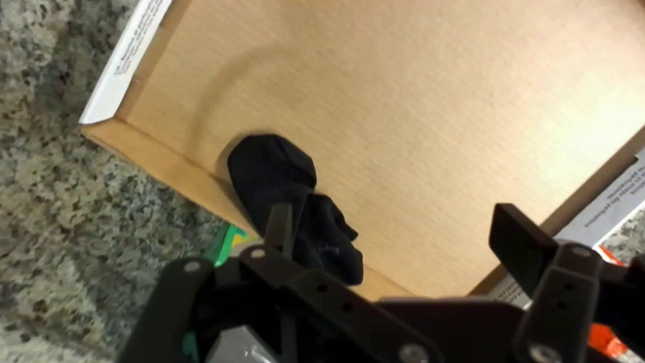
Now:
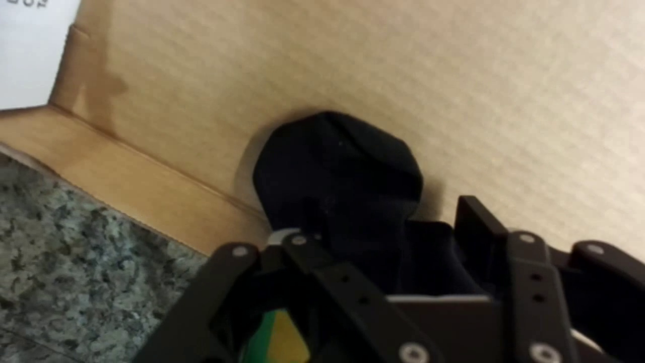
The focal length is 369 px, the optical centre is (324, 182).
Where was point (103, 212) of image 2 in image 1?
[135, 177]
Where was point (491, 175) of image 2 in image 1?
[354, 172]
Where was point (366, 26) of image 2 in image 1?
[291, 92]
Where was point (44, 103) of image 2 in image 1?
[112, 116]
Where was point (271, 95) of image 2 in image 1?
[239, 121]
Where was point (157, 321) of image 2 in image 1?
[161, 246]
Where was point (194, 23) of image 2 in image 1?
[200, 82]
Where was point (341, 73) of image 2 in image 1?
[277, 113]
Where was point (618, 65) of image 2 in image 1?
[414, 122]
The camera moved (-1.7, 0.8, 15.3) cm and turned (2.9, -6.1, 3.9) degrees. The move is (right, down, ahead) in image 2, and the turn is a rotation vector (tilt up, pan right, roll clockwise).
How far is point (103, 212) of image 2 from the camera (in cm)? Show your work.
Same point in image 1: (135, 177)
Lens distortion: small
With the camera's turn undone = (135, 177) rotated by (-2.9, 6.1, -3.9) degrees = (183, 206)
Parallax in x = 183 - 103 = 80 px
Pixels from centre = 183 - 324 = -141 px
Depth = (focal length * move right - pixels from centre * move ahead) / parallax = (369 * (-1.7) - (-141) * 15.3) / 80 = (-627.3 - (-2157.3)) / 80 = 1530 / 80 = 19.1 cm
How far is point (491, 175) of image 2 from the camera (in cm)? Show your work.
Same point in image 1: (354, 172)
Lens distortion: small
With the camera's turn undone = (354, 172) rotated by (-2.9, 6.1, -3.9) degrees = (394, 187)
Parallax in x = 394 - 491 = -97 px
Pixels from centre = 394 - 324 = 70 px
Depth = (focal length * move right - pixels from centre * move ahead) / parallax = (369 * (-1.7) - 70 * 15.3) / (-97) = (-627.3 - 1071) / (-97) = -1698.3 / (-97) = 17.5 cm
